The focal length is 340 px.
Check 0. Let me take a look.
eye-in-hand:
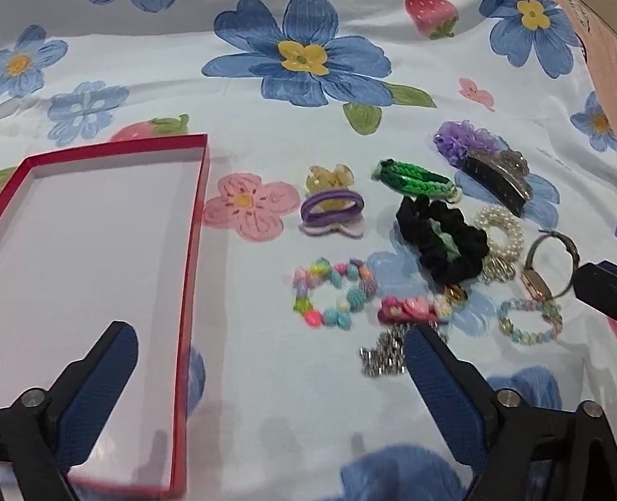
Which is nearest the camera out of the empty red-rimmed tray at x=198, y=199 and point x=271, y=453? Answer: Weighing the empty red-rimmed tray at x=198, y=199 against point x=271, y=453 for camera distance, the nearer is point x=271, y=453.
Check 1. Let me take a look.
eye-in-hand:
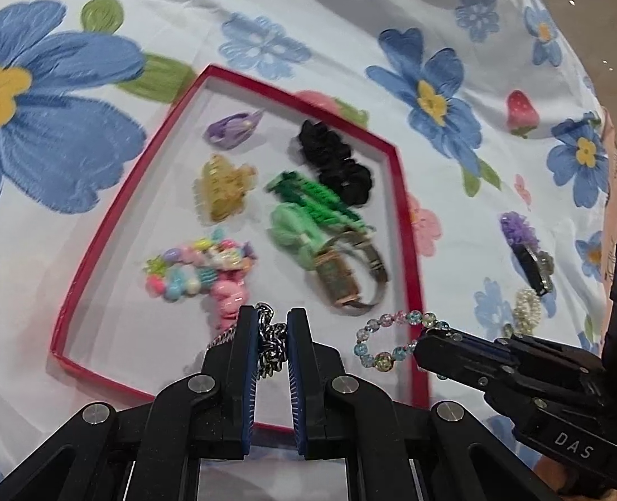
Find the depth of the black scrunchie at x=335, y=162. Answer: The picture puts the black scrunchie at x=335, y=162 at a depth of 0.290 metres.
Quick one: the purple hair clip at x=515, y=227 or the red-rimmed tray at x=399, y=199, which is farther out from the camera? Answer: When the red-rimmed tray at x=399, y=199 and the purple hair clip at x=515, y=227 are compared by camera distance, the farther is the purple hair clip.
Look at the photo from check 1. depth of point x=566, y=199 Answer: Looking through the camera, point x=566, y=199 is about 0.658 metres away.
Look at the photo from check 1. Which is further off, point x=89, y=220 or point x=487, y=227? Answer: Depth comparison of point x=89, y=220 and point x=487, y=227: the farther is point x=487, y=227.
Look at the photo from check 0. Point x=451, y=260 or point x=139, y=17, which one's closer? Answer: Point x=139, y=17 and point x=451, y=260 differ in depth, and the closer of them is point x=451, y=260.
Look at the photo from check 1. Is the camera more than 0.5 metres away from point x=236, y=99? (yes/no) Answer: No.
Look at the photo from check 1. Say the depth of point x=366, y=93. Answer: The camera sees point x=366, y=93 at a depth of 0.405 metres.
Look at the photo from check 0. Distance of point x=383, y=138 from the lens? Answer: Seen from the camera, point x=383, y=138 lies at a depth of 0.361 metres.
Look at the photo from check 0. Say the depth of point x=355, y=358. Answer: From where the picture was taken, point x=355, y=358 is about 0.205 metres away.
